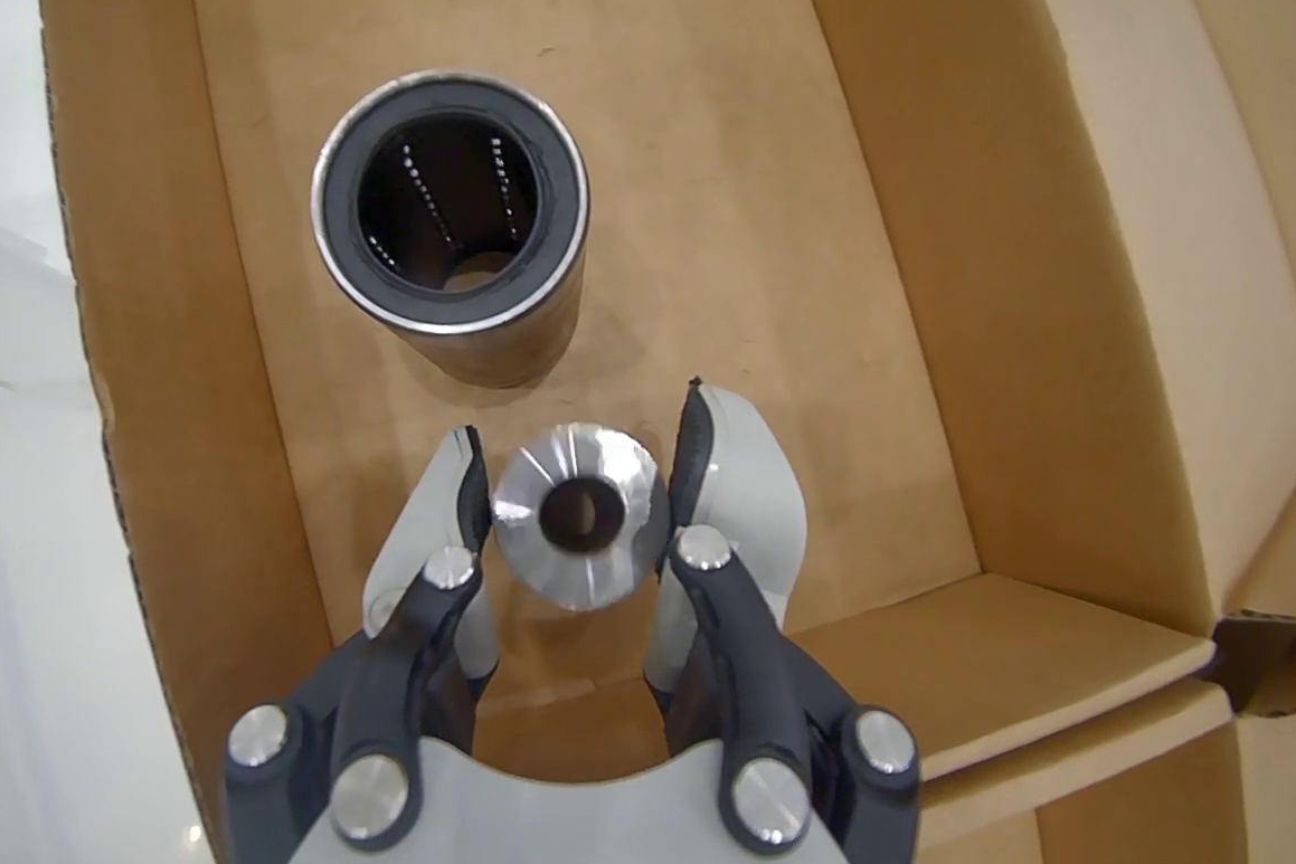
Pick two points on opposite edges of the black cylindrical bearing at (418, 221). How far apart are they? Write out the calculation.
True size ≈ 4.9 cm
Edges: (311, 210), (583, 240)
Size in the image = √((583 − 311)² + (240 − 210)²) = 274 px
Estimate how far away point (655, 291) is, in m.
0.165
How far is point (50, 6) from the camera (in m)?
0.101
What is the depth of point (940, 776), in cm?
10.0
